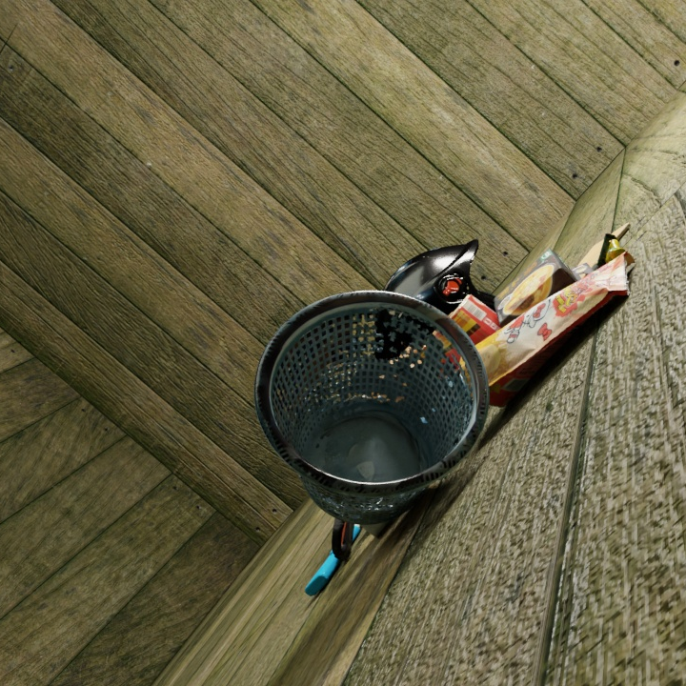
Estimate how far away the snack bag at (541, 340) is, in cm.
92.3
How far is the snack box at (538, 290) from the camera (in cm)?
109.6
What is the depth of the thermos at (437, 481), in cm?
105.7
